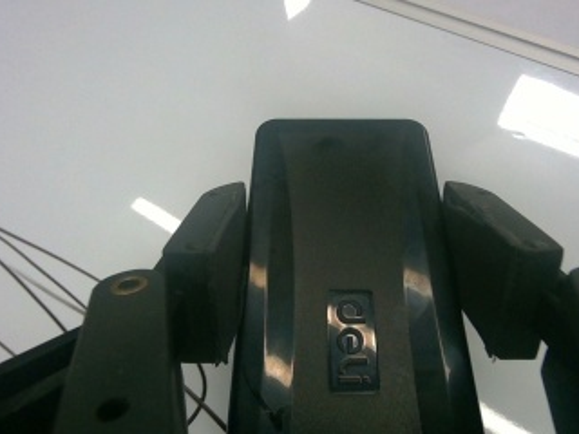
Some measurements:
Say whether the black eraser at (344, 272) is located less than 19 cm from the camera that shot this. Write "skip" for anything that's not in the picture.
yes
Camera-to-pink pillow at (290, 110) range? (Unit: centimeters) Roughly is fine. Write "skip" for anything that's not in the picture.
skip
